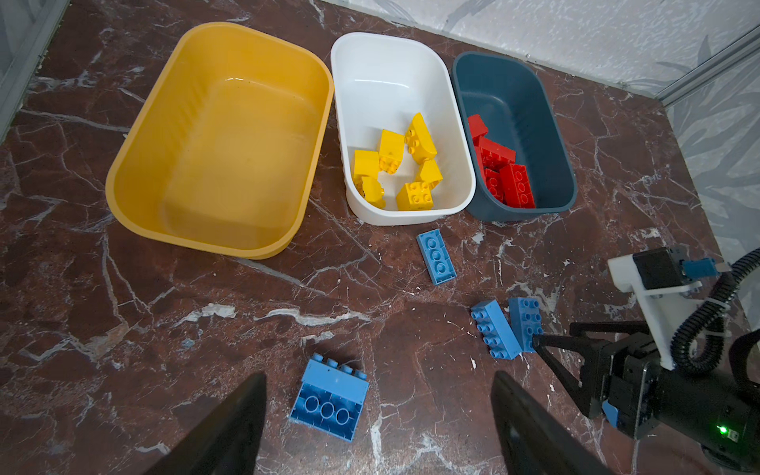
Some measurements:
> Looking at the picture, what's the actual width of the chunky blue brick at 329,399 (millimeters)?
64 mm
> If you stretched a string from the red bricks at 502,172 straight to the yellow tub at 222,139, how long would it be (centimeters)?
37.5 cm
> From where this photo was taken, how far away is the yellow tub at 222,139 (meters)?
0.324 m
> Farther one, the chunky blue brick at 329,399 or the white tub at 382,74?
the white tub
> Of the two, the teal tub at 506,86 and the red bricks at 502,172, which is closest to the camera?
the red bricks
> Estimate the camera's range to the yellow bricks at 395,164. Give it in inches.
13.8 in
